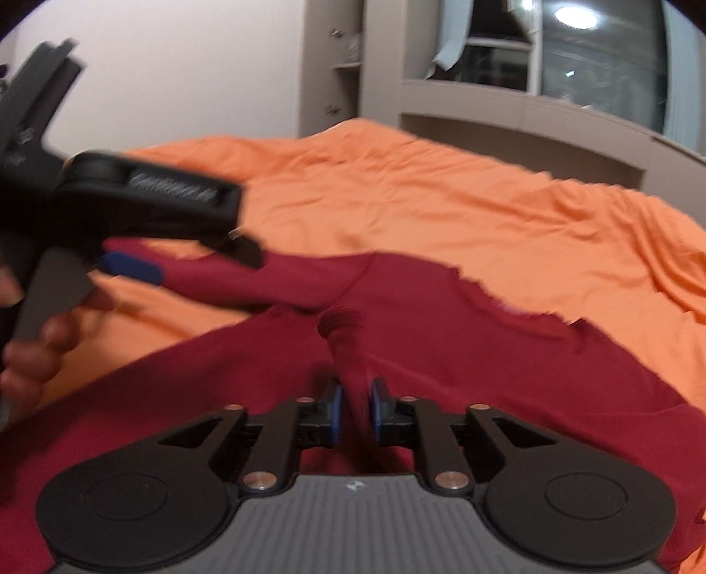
Operator: Camera distance of pixel (511, 387)?
Robot: It's about 220 millimetres away.
Operator: I'd like the distance from the camera to pixel (556, 173).
Robot: 1358 millimetres or so.
Operator: Camera-wise, pixel (483, 101) or pixel (298, 305), which is closer?
Robot: That's pixel (298, 305).
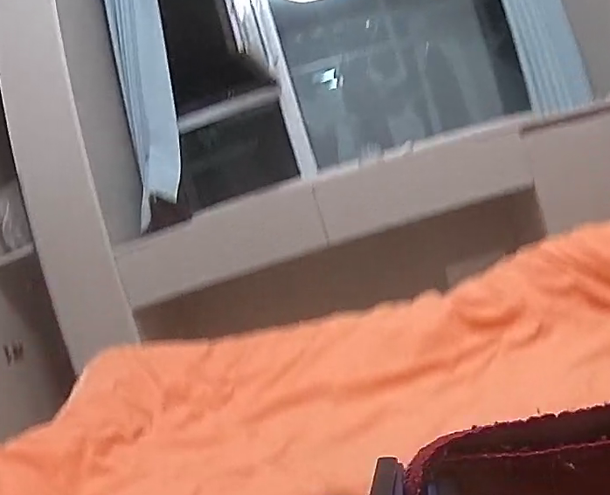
Operator: Camera distance of pixel (3, 168)?
Robot: It's about 2434 millimetres away.
Operator: I'd like the distance from the camera to pixel (427, 61).
Robot: 2864 millimetres or so.
Operator: Camera-wise, pixel (539, 43) or pixel (521, 182), which is closer?
Robot: That's pixel (521, 182).
